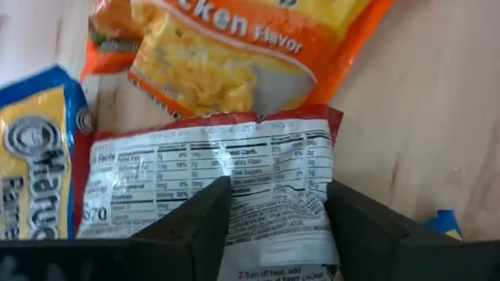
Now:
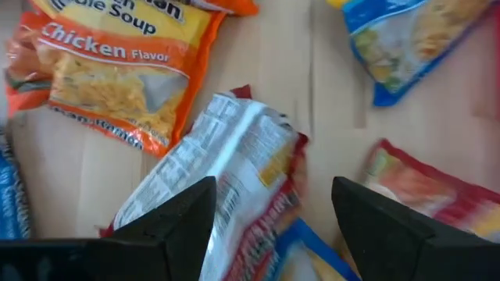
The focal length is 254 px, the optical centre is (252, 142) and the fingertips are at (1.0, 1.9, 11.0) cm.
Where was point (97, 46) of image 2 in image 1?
[211, 10]
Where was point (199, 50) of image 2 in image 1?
[343, 44]
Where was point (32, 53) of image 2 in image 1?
[124, 3]
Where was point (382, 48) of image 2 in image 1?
out of view
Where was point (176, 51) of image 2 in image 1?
[313, 39]
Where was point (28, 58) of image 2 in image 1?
[119, 9]
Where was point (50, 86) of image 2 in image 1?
[135, 52]
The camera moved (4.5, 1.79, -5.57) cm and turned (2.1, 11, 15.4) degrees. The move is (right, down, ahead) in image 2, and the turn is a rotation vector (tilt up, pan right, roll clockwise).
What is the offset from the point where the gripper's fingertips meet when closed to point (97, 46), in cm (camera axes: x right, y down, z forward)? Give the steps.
Same point in image 1: (211, 10)
Lens distortion: small
Corrected for the turn = (211, 10) rotated by (-2.1, -11, -15.4) degrees = (126, 36)
Parallax in x = 126 - 97 = 29 px
Pixels from centre = 126 - 252 = -126 px
Depth = (focal length * move right - pixels from centre * move ahead) / parallax = (254 * 4.5 - (-126) * (-5.57)) / 29 = (1143 - 701.82) / 29 = 441.18 / 29 = 15.2 cm
Right of the camera = (x - centre x) * depth / focal length = (97 - 252) * 15.2 / 254 = -9.3 cm
Down from the camera = (y - centre y) * depth / focal length = (46 - 142) * 15.2 / 254 = -5.7 cm
Offset = (right, down, depth) - fingertips = (-9.3, -5.7, 15.2) - (1.0, 1.9, 11.0) = (-10.3, -7.6, 4.2) cm
Is that point where the fingertips would close? no
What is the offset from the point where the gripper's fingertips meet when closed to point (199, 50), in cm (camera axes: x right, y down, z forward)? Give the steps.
Same point in image 1: (343, 44)
Lens distortion: small
Corrected for the turn = (343, 44) rotated by (-2.1, -11, -15.4) degrees = (265, 45)
Parallax in x = 265 - 199 = 66 px
Pixels from centre = 265 - 252 = 13 px
Depth = (focal length * move right - pixels from centre * move ahead) / parallax = (254 * 4.5 - 13 * (-5.57)) / 66 = (1143 - (-72.41)) / 66 = 1215.41 / 66 = 18.4 cm
Right of the camera = (x - centre x) * depth / focal length = (199 - 252) * 18.4 / 254 = -3.8 cm
Down from the camera = (y - centre y) * depth / focal length = (50 - 142) * 18.4 / 254 = -6.7 cm
Offset = (right, down, depth) - fingertips = (-3.8, -6.7, 18.4) - (1.0, 1.9, 11.0) = (-4.8, -8.6, 7.4) cm
Is that point where the fingertips would close? no
